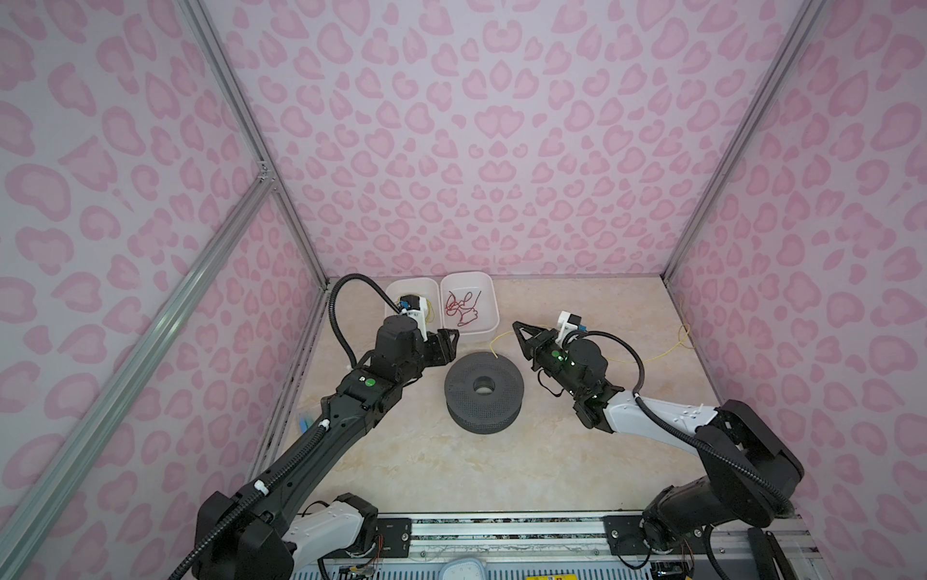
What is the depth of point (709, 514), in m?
0.542
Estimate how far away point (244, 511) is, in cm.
39.7
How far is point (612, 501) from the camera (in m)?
0.800
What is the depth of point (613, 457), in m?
0.857
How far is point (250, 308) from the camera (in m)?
0.905
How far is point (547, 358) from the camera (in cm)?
73.3
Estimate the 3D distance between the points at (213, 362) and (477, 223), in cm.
75.8
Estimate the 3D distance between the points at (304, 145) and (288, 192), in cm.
15.4
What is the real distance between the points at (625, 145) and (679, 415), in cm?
70.9
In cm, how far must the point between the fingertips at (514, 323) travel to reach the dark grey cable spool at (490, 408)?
21.5
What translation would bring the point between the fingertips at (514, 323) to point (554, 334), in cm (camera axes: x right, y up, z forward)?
7.0, -1.8, -8.6
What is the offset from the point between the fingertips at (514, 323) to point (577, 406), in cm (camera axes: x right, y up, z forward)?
10.3, -15.1, -13.7
